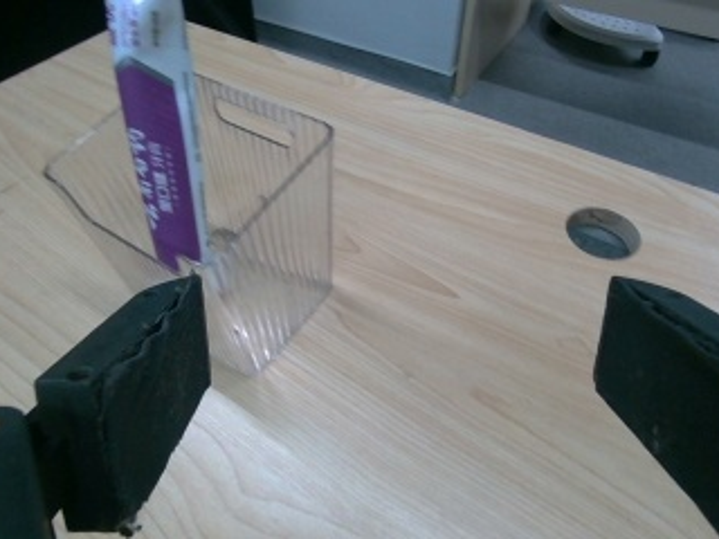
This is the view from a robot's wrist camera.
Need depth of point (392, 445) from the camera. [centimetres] approximately 24.7cm
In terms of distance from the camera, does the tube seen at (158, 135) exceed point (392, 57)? no
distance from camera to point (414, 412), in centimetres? approximately 25.9cm
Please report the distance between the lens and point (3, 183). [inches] approximately 15.0in
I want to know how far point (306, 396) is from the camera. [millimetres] approximately 265mm
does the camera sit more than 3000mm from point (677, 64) no
